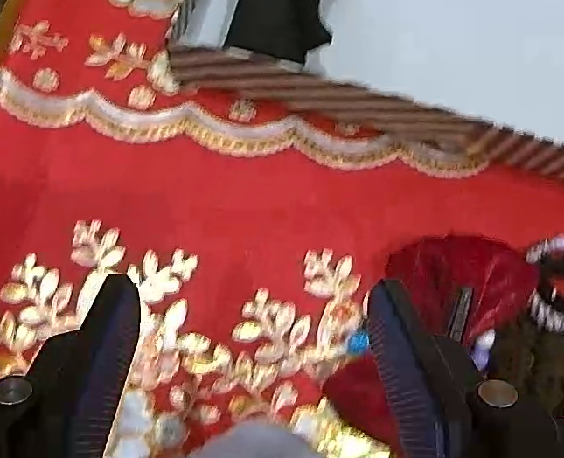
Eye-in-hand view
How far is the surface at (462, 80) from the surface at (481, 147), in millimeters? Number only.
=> 49
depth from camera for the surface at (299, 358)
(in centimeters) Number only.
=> 22.5
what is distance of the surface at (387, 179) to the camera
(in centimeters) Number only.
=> 25.5
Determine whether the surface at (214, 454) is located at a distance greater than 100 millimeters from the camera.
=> Yes
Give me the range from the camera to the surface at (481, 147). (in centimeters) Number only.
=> 24.9
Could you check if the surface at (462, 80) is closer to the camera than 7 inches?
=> No
